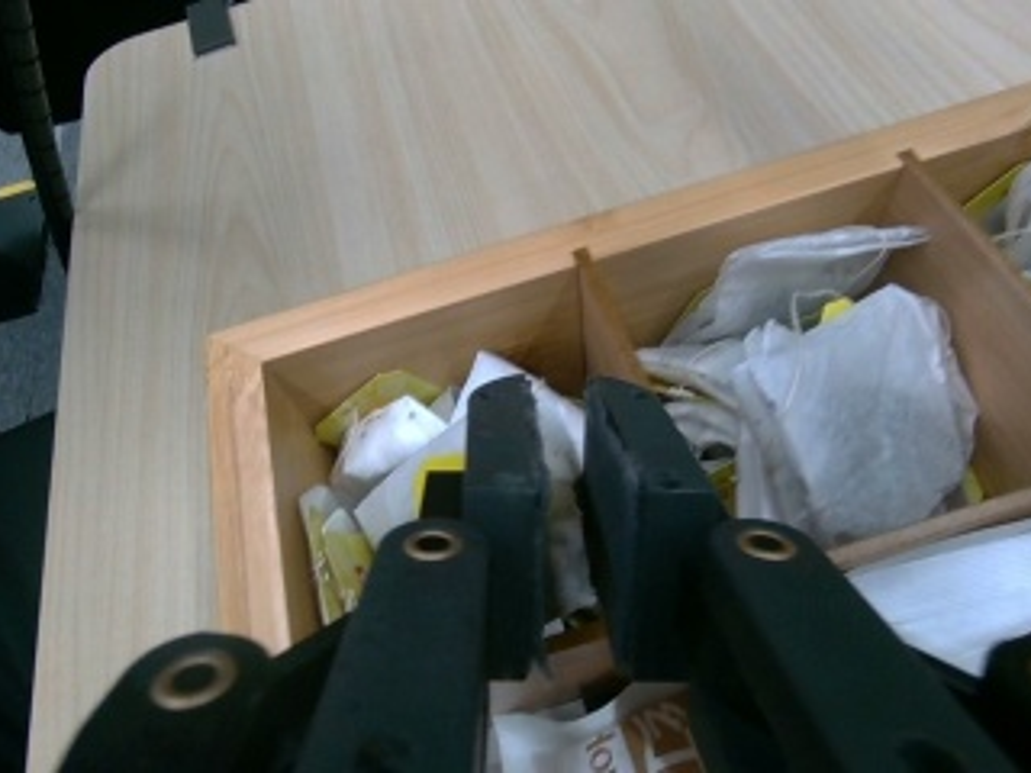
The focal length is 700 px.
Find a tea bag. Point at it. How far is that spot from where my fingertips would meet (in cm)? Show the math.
Where the fingertips would meet: pixel (550, 426), depth ≈ 11.2 cm
Tea bag: pixel (784, 275), depth ≈ 13.7 cm
Ahead = object depth - fingertip depth = 13.7 - 11.2 = 2.5 cm
Right of the fingertips ≈ 4.8 cm
Down from the fingertips ≈ -2.8 cm
Total distance = √(ahead² + right² + down²) = √(2.5² + 4.8² + (-2.8)²) = 6.1 cm
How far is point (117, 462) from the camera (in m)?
0.22
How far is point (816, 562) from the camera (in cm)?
6.6
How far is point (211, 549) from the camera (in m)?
0.20
